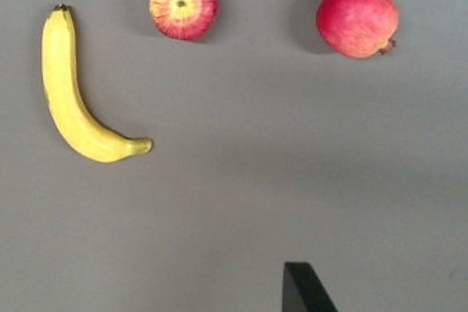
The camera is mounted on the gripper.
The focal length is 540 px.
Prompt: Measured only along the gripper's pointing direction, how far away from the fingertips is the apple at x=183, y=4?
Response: Close to 38.5 cm.

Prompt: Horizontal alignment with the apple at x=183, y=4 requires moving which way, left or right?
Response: Going by the photo, right.

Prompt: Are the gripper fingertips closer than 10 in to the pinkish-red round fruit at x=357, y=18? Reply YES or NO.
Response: NO

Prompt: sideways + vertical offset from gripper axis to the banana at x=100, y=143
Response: Move 5.6 cm left and 4.1 cm down.

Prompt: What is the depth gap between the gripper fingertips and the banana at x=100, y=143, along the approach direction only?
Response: 43.9 cm forward.

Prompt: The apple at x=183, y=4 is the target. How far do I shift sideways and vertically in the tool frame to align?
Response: It's 3.5 cm right and 11.0 cm up.

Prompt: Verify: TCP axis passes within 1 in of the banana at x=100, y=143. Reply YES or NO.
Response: NO

